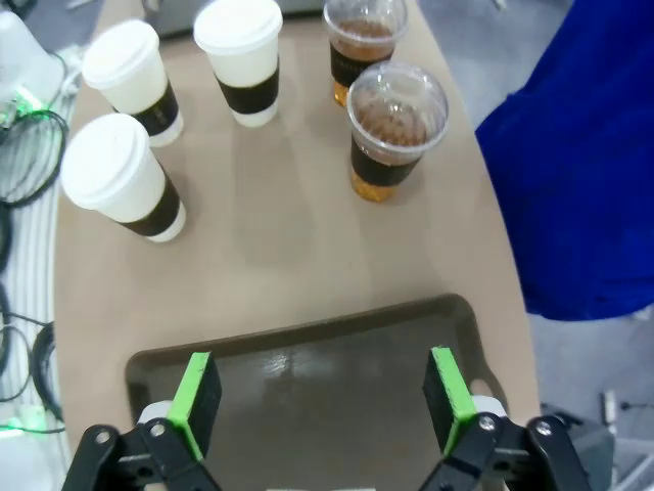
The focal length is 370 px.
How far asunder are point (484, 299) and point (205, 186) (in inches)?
14.40

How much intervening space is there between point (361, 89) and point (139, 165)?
0.196 m

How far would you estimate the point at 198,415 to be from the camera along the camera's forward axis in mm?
105

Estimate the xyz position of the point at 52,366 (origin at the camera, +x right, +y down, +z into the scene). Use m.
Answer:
(-0.482, 0.194, 0.502)

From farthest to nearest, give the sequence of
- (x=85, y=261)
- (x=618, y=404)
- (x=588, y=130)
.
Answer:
(x=618, y=404) > (x=85, y=261) > (x=588, y=130)

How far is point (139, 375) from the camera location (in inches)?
14.17

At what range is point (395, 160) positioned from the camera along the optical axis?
31.6 cm

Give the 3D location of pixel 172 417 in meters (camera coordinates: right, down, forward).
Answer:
(-0.046, 0.048, 0.096)

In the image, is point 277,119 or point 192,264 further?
point 277,119

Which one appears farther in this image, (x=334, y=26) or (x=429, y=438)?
(x=429, y=438)

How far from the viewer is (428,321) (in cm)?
40.3

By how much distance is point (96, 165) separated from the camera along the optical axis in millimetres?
257

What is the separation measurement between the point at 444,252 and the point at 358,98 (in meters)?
0.216

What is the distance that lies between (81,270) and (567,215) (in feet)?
2.005

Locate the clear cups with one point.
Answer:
(393,127)

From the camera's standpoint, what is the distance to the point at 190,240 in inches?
16.44

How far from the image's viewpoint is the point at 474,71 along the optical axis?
1.585 metres

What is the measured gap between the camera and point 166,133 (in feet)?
1.391
